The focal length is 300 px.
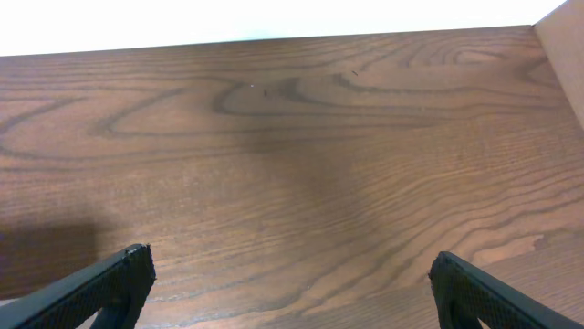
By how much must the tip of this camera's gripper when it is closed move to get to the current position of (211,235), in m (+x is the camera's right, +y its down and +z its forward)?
(-0.087, 0.045, 0.235)

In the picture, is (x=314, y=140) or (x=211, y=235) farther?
(x=314, y=140)

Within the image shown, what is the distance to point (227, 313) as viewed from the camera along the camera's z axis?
1.016 feet

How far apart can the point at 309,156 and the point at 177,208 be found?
16.9cm

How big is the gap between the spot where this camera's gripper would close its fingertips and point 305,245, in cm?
25.7

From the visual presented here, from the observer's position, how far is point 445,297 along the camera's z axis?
0.088 meters

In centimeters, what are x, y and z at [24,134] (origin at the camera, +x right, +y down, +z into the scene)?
(-29.7, -3.2, 32.8)

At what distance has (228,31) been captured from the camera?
0.388 m

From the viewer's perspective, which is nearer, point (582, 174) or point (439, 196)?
point (439, 196)

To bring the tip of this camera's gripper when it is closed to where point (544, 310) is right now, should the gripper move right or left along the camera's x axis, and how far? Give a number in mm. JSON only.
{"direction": "right", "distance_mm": 54}

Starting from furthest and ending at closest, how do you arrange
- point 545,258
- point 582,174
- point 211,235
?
1. point 582,174
2. point 545,258
3. point 211,235

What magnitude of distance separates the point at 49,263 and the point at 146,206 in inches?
4.11

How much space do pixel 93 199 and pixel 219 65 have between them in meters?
0.221

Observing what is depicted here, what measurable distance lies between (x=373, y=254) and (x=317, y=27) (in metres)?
0.313

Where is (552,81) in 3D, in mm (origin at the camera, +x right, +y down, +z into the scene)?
(439, -136, 489)

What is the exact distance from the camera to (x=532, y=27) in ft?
1.703

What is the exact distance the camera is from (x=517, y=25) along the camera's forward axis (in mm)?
515

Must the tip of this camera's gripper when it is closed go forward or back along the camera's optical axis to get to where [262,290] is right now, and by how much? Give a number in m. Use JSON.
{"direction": "forward", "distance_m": 0.227}

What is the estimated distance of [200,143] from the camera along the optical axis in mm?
359

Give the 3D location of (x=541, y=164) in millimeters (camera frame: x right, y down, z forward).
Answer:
(374, 3, 435)

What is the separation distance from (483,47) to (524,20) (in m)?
0.104

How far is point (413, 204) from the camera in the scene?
1.252 ft

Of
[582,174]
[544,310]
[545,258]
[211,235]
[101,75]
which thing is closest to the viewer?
[544,310]

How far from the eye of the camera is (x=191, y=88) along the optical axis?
0.378 meters

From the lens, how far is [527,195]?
415mm

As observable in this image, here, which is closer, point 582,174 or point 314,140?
point 314,140

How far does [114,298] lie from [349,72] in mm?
409
